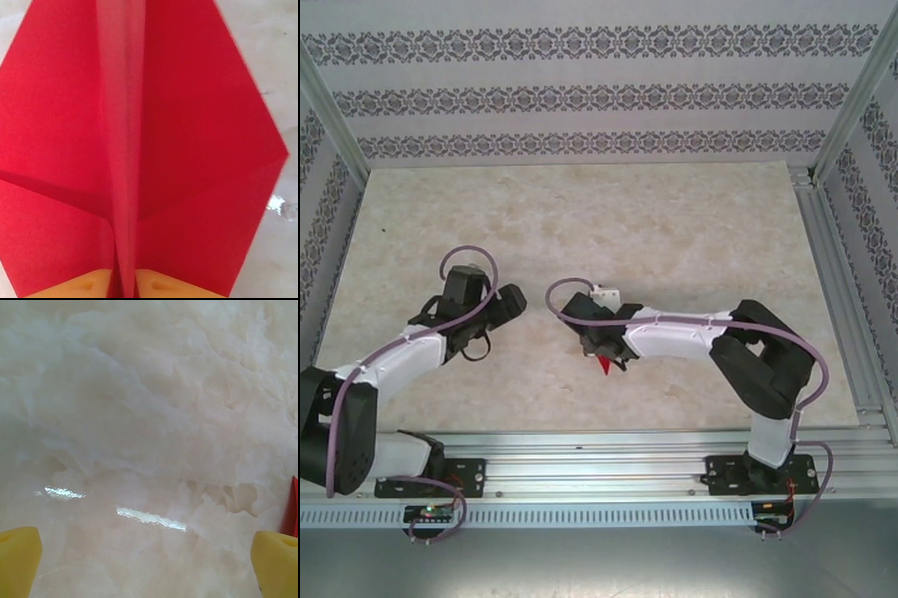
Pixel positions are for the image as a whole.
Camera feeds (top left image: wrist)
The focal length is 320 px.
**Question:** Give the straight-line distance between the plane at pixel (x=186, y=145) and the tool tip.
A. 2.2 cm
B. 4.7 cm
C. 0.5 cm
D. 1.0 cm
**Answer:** B

